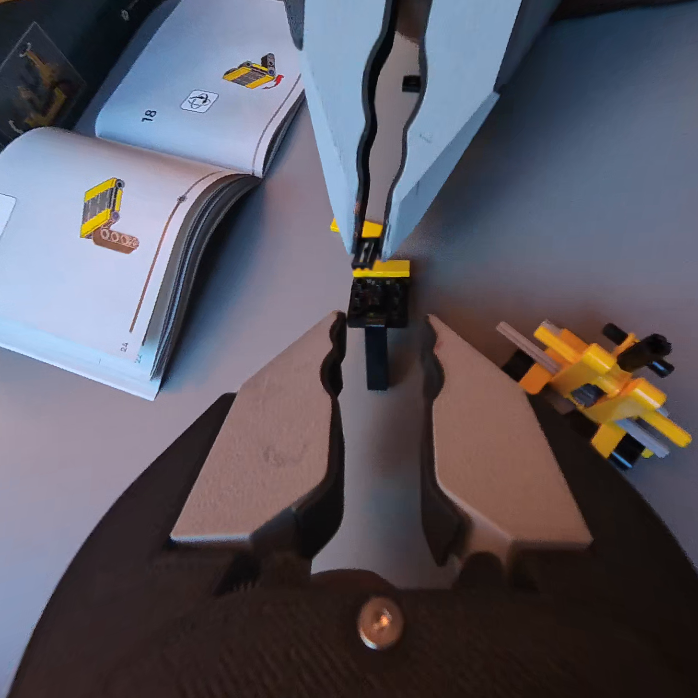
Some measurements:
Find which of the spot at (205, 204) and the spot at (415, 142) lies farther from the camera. The spot at (205, 204)
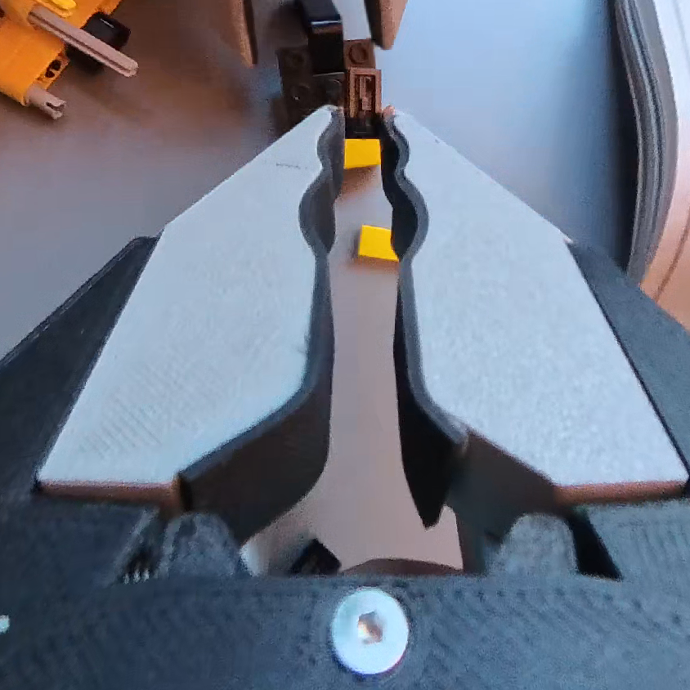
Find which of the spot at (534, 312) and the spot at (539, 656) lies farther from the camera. The spot at (534, 312)
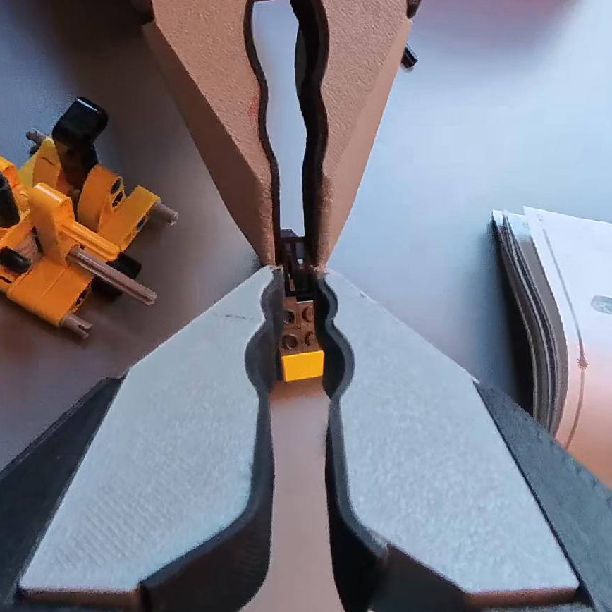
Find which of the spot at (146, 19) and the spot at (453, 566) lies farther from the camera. The spot at (146, 19)
